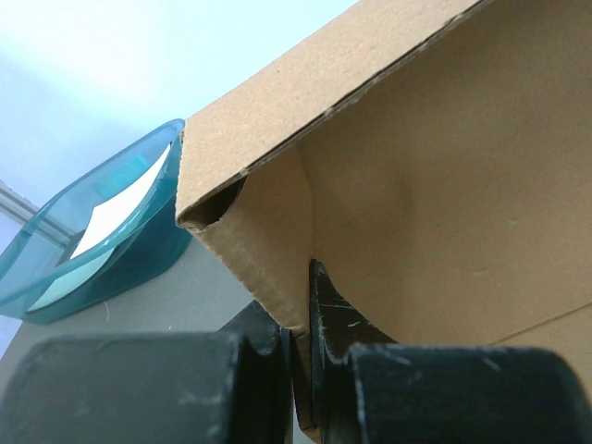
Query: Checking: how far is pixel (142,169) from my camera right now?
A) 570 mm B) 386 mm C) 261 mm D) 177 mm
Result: A) 570 mm
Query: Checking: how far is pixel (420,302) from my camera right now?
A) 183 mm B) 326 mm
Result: A) 183 mm
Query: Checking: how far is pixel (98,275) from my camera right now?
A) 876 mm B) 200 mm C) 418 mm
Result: C) 418 mm
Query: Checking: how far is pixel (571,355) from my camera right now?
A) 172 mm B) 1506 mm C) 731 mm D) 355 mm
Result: A) 172 mm
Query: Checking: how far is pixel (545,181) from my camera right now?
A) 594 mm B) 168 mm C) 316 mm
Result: B) 168 mm
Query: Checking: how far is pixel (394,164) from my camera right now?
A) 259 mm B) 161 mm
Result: B) 161 mm
